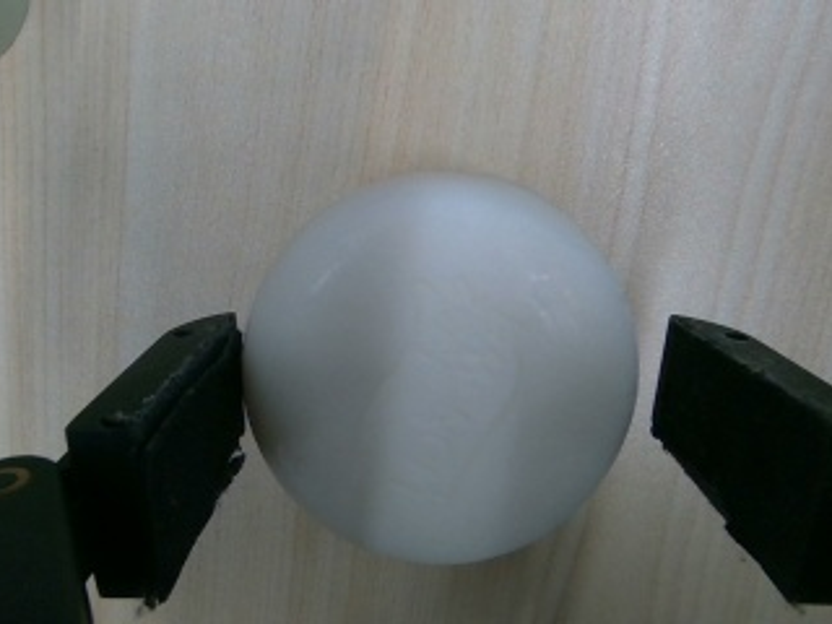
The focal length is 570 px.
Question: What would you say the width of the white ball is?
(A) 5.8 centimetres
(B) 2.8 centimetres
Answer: A

